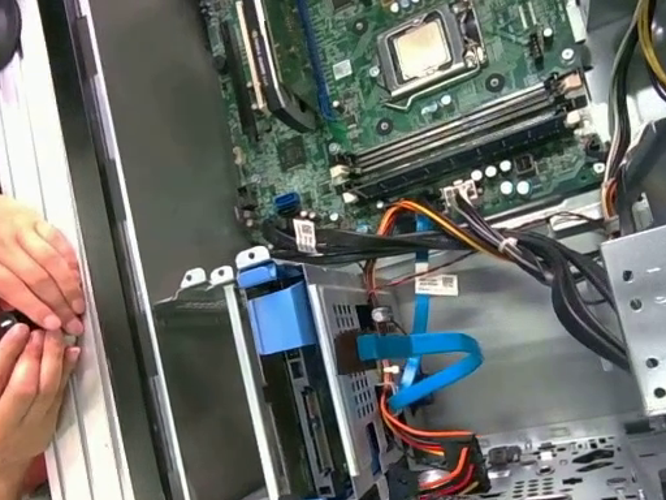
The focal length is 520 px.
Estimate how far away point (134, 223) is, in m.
0.257
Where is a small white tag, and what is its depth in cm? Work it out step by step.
Pixel: (428, 285)
Edges: (415, 285), (457, 285)
Apparent size = 457 - 415 = 42 px
Physical size ~ 2.5 cm
Depth = focal length * physical size / apparent size = 520 * 2.5 / 42 = 31.0 cm
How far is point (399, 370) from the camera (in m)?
0.305
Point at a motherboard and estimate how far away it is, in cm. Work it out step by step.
Pixel: (364, 104)
Edges: (229, 120), (585, 95)
Apparent size = sqrt((585 - 229)**2 + (120 - 95)**2) = 357 px
Physical size ~ 25.9 cm
Depth = focal length * physical size / apparent size = 520 * 25.9 / 357 = 37.7 cm
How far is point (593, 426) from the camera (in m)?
0.331
